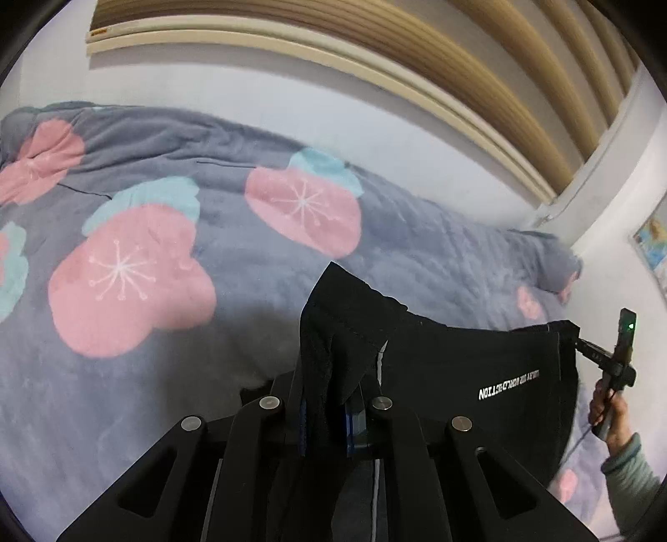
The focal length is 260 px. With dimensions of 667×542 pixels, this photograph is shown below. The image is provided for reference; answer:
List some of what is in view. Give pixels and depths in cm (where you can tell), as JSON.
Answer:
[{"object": "colourful poster", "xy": [655, 242]}, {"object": "plain white wall", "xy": [291, 96], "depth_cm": 38.2}, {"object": "bed", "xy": [438, 259], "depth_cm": 48.6}]

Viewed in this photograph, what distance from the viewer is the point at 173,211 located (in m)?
0.300

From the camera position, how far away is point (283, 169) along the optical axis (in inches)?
16.49

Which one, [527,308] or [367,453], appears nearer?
[367,453]

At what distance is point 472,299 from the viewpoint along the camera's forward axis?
47.1 cm

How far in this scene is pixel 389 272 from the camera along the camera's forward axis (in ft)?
1.376

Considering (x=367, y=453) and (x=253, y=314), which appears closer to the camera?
(x=367, y=453)

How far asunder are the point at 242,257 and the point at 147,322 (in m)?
0.142

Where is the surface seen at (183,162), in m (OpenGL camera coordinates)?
(-0.244, 0.205, -0.348)

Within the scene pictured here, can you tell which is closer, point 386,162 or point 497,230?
point 386,162

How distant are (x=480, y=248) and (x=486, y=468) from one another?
0.636 metres

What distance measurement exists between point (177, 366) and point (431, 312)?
1.231 feet

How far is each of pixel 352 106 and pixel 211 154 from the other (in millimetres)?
279

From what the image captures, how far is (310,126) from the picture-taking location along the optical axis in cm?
44.0

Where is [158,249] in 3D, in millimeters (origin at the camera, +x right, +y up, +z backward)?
(-208, 42, -262)

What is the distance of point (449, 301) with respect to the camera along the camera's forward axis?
0.438 meters

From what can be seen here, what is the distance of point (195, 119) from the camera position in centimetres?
35.5

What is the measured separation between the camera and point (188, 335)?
9.07 inches
